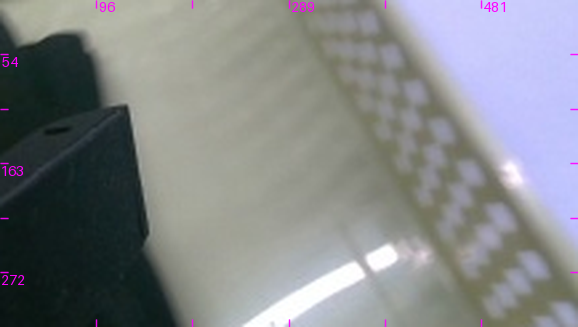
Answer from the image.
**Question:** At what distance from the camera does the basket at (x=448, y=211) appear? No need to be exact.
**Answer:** 18 centimeters

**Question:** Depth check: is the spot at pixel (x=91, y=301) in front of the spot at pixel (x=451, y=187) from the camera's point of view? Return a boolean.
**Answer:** true

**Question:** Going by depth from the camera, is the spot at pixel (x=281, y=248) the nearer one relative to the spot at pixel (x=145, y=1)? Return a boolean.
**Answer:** true

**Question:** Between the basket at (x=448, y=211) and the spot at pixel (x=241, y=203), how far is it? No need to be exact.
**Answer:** 8 centimeters

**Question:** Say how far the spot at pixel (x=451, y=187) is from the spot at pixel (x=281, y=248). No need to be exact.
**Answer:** 8 centimeters

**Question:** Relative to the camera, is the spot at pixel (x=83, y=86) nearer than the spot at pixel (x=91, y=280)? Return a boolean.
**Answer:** false

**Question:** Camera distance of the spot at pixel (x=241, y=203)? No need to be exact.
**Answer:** 23 centimeters

